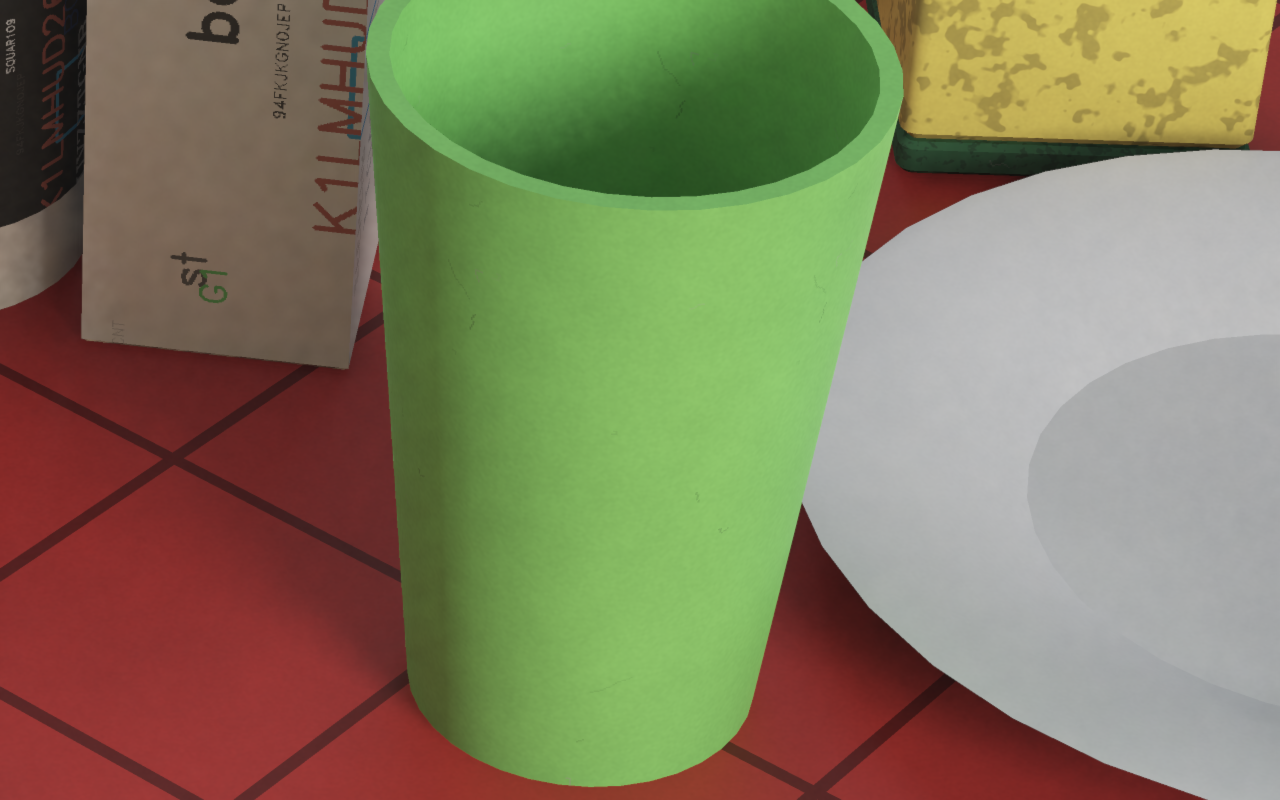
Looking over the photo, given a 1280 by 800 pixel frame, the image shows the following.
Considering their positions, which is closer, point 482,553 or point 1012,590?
point 482,553

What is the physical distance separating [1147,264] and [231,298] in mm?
142

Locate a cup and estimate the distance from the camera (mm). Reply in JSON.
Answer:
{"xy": [611, 351], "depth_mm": 645}

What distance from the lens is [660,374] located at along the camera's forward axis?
25.50 inches

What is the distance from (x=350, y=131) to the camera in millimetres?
746

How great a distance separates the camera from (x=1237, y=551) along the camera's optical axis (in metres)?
0.74

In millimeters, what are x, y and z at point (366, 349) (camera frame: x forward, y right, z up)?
(776, -41, 8)

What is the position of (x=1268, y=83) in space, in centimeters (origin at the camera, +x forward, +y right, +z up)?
(85.9, 10.5, 5.3)

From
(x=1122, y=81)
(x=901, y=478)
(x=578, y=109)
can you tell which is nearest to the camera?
(x=578, y=109)

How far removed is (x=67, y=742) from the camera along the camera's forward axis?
2.281 ft

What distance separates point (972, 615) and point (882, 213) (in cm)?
12.0

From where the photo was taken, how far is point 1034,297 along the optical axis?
78.3 centimetres

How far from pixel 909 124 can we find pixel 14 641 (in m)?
0.19

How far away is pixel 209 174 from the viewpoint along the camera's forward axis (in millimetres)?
752

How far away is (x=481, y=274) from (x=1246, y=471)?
0.16 metres

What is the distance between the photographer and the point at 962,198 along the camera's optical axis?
823 millimetres

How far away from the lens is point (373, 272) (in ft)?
2.60

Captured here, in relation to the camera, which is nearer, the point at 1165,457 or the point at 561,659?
the point at 561,659
